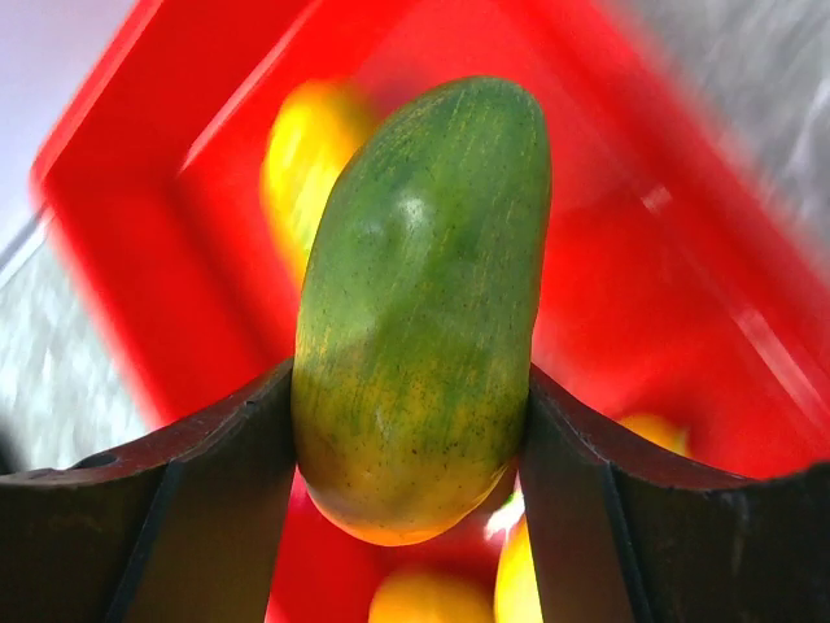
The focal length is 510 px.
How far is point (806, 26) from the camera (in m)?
0.210
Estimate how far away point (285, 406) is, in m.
0.127
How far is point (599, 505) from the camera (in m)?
0.071
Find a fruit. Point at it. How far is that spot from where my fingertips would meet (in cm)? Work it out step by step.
Where the fingertips would meet: pixel (406, 372), depth ≈ 14.9 cm
Fruit: pixel (419, 304), depth ≈ 10.6 cm
Forward = object depth − fingertip depth = 10.6 − 14.9 = -4.3 cm
Right of the fingertips ≈ 0.4 cm
Down from the fingertips ≈ -1.9 cm
Straight-line distance = √(forward² + right² + down²) = √((-4.3)² + 0.4² + (-1.9)²) = 4.7 cm
